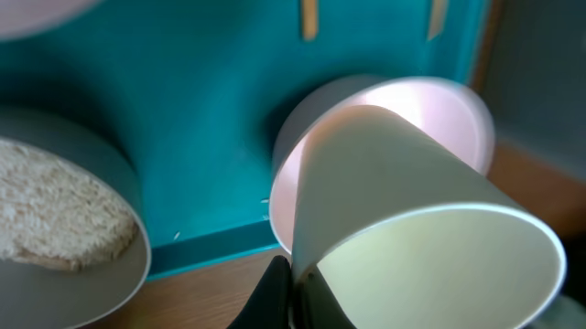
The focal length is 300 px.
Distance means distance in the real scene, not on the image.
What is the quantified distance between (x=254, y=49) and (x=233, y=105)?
1.20 inches

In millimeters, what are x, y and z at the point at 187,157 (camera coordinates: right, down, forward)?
(-60, -5, 168)

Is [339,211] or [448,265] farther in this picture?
[448,265]

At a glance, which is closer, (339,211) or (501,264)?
(339,211)

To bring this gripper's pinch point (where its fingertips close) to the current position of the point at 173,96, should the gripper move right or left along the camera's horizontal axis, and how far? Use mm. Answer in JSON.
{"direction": "left", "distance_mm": 59}

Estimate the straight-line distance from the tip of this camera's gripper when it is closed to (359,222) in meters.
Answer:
0.032

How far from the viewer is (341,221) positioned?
0.081m

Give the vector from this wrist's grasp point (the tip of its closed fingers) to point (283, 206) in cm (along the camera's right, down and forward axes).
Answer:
(-0.5, -1.1, 6.8)

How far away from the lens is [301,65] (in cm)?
15.4

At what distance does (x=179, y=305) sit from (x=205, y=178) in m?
0.134

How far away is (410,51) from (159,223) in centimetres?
18.2

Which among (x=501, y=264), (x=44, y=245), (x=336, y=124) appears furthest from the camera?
(x=44, y=245)

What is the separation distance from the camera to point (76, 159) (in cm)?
11.5

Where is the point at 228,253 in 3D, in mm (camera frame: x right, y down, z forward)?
(-45, 60, 203)

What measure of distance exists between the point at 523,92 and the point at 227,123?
166 millimetres

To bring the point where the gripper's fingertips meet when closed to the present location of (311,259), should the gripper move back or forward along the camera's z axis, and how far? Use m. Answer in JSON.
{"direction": "back", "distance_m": 0.019}

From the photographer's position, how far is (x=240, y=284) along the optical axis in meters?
0.249

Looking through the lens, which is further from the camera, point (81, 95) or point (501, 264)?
point (81, 95)

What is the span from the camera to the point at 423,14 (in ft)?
0.506

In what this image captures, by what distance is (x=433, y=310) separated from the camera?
11.7 centimetres

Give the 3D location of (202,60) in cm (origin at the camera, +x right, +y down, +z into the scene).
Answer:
(-4.3, -5.0, 14.2)

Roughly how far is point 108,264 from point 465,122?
0.208 meters

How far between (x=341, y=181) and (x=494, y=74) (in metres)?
0.147

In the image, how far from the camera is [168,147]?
16.1 cm

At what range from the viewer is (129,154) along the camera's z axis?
6.24 inches

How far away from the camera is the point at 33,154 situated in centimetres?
13.8

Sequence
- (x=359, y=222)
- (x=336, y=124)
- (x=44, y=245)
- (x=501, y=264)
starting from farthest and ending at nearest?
(x=44, y=245), (x=336, y=124), (x=501, y=264), (x=359, y=222)
